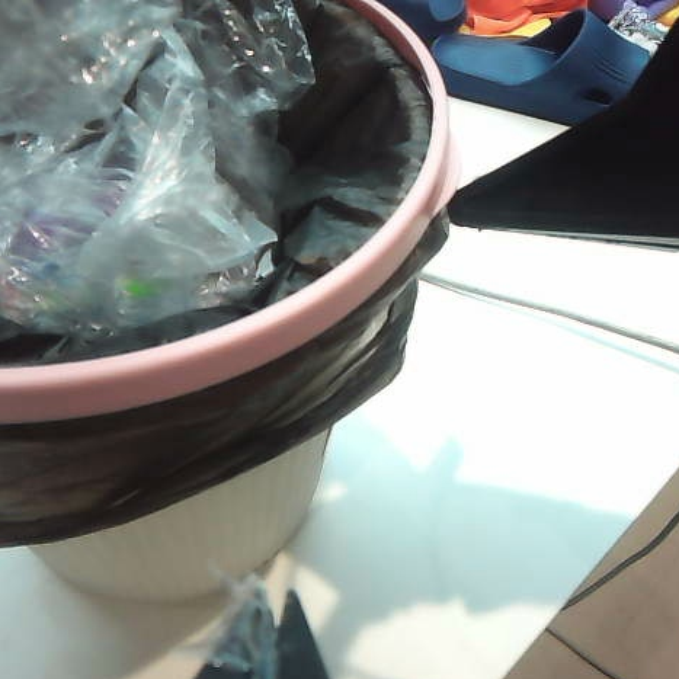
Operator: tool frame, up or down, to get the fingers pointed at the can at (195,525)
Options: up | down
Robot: down
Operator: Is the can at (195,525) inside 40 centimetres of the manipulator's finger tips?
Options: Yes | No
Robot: Yes
